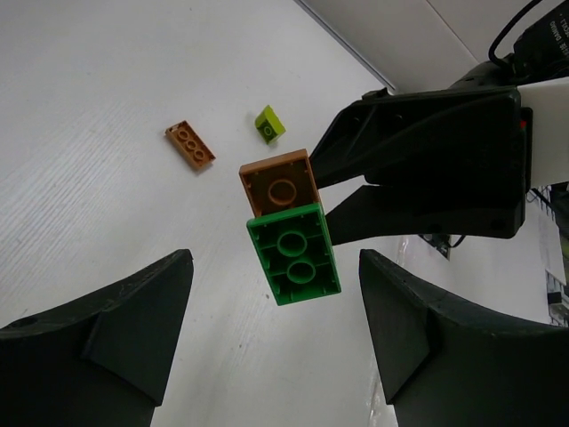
How far away from the viewer does the orange brick at (279, 184) sit (centimeters)? Just the number.
=> 15.9
